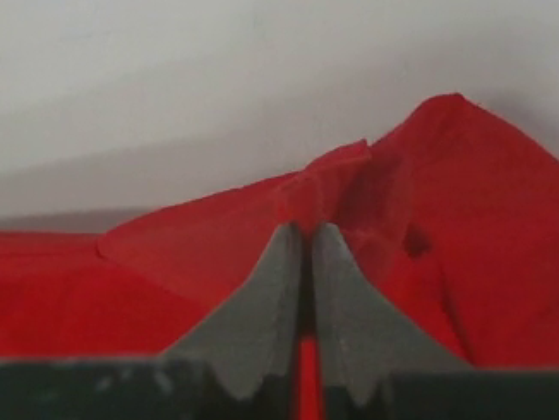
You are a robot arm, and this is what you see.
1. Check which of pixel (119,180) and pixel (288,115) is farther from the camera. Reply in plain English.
Pixel (119,180).
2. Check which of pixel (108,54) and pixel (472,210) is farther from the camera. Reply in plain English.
Pixel (108,54).
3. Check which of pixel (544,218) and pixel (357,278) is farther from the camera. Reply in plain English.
Pixel (544,218).
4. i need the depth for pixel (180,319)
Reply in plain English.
0.453 m from the camera.
